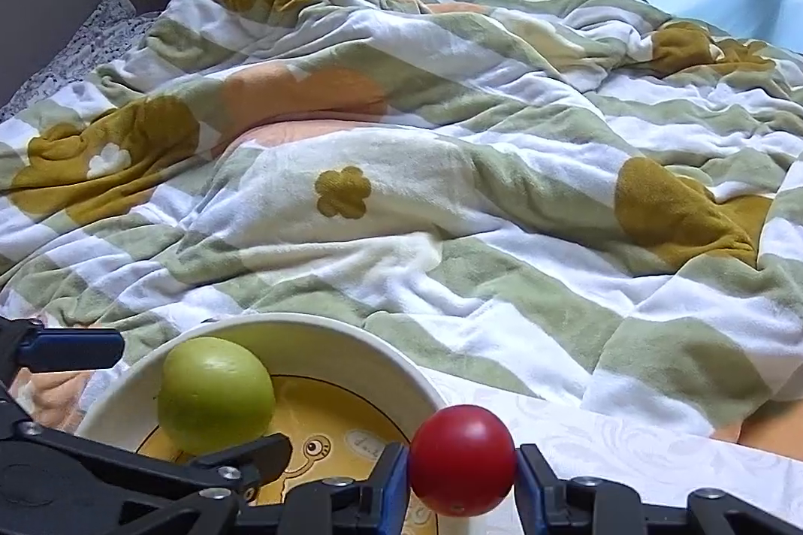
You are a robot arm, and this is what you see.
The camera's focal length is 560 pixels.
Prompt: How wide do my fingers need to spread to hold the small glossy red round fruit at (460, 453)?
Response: Somewhere near 2.6 cm.

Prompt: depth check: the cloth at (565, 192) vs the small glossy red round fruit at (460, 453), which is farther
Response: The cloth, I'd say.

